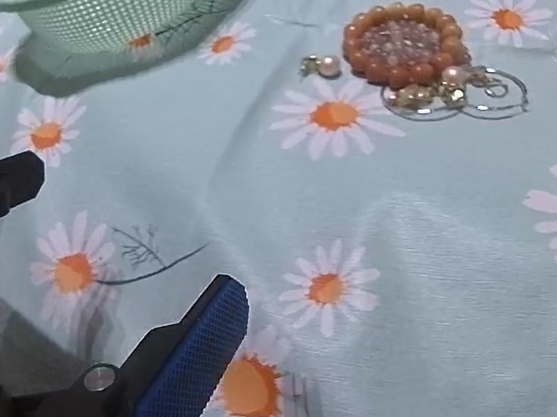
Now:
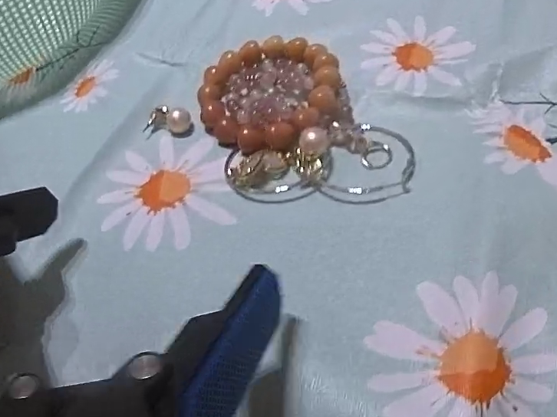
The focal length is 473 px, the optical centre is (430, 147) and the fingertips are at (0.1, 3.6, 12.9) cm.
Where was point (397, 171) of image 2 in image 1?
[516, 97]
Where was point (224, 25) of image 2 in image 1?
out of view
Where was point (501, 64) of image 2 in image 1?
out of view
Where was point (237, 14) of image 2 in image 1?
out of view
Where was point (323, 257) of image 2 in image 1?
[481, 153]
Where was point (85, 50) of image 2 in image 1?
[209, 16]
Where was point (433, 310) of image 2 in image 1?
out of view
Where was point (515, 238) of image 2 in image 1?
out of view
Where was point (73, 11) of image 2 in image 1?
out of view
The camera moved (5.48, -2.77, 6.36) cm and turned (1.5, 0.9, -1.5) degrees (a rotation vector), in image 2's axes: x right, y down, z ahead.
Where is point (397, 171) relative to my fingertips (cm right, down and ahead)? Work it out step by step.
Match in image 1: (516, 97)
Lens distortion: small
Without the rotation = (516, 97) rotated by (-1.5, -0.9, 1.5) degrees = (509, 112)
Parallax in x = 509 - 397 = 112 px
Pixels from centre = 509 - 430 = 79 px
Depth = (focal length * move right - pixels from centre * move ahead) / parallax = (473 * 5.48 - 79 * 6.36) / 112 = (2592.04 - 502.44) / 112 = 2089.6 / 112 = 18.7 cm
Right of the camera = (x - centre x) * depth / focal length = (397 - 430) * 18.7 / 473 = -1.3 cm
Down from the camera = (y - centre y) * depth / focal length = (171 - 147) * 18.7 / 473 = 0.9 cm
From the fingertips = (right, down, depth) - fingertips = (-1.3, 0.9, 18.7) - (0.1, 3.6, 12.9) = (-1.4, -2.7, 5.8) cm
Is that point where the fingertips would close? no
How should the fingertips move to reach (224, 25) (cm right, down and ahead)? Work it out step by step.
Match in image 1: out of view, so can't triangulate
Estimated depth ≈ 23.8 cm
Right of the camera ≈ -11.4 cm
Down from the camera ≈ -6.8 cm
From the fingertips = (right, down, depth) - fingertips = (-11.4, -6.8, 23.8) - (0.1, 3.6, 12.9) = (-11.5, -10.4, 10.9) cm
Is that point where the fingertips would close? no
